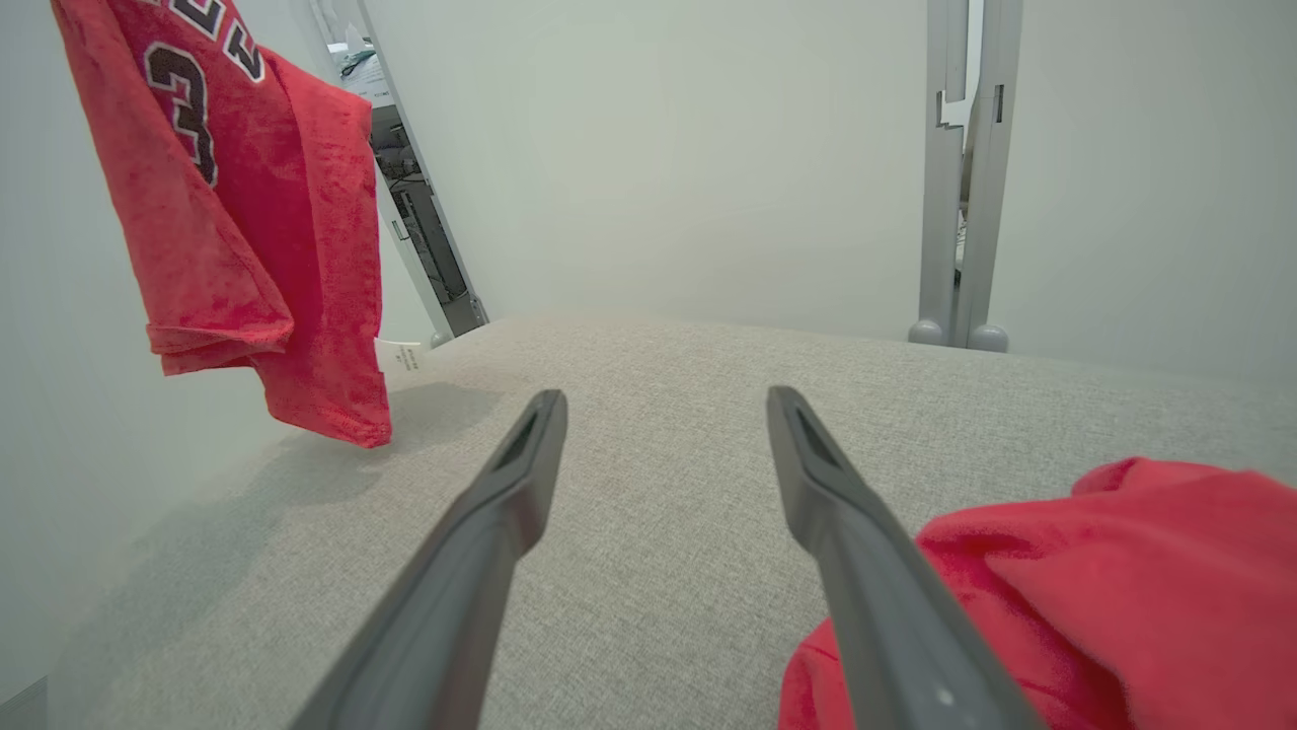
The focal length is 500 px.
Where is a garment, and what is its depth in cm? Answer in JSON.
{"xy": [231, 138], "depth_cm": 28.2}
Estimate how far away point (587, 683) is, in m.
0.182
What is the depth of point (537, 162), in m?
0.882
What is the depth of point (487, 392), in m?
0.408
